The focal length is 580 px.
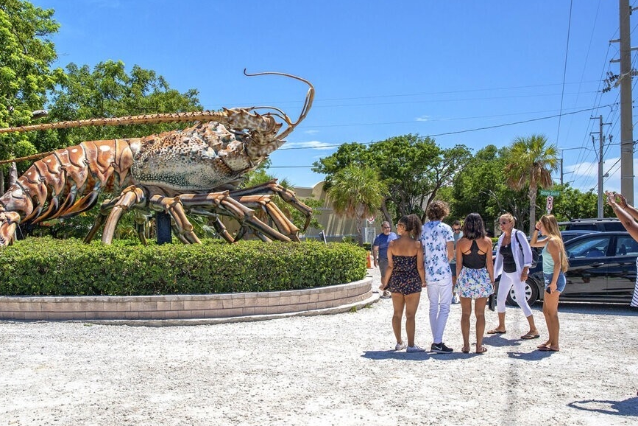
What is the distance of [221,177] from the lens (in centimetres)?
1161

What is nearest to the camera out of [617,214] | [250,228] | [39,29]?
[617,214]

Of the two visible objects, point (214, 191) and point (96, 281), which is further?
point (214, 191)

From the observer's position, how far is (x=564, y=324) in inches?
335

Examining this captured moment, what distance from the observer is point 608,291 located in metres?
9.78

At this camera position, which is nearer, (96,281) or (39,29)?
(96,281)

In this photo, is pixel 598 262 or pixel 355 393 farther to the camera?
pixel 598 262

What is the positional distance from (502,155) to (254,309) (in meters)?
47.3

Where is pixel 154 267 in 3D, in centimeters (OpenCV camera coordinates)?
(-250, 84, 890)

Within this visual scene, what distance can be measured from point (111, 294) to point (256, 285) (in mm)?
2206

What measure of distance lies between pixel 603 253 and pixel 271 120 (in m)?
6.67

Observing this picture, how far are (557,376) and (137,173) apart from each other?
8747 mm

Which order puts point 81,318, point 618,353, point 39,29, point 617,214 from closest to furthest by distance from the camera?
point 617,214 < point 618,353 < point 81,318 < point 39,29

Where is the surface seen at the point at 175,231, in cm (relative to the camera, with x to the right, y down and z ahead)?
(-277, 36, 1123)

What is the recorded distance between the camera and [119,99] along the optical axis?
22693 mm

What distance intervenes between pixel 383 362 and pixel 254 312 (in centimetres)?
314

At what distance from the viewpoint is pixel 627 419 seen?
14.4 feet

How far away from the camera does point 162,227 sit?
39.3ft

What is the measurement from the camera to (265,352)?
6751 millimetres

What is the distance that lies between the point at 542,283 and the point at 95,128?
633 inches

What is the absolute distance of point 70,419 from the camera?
451 centimetres

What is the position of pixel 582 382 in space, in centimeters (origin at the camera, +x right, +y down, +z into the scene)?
(249, 160, 542)

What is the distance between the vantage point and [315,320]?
349 inches
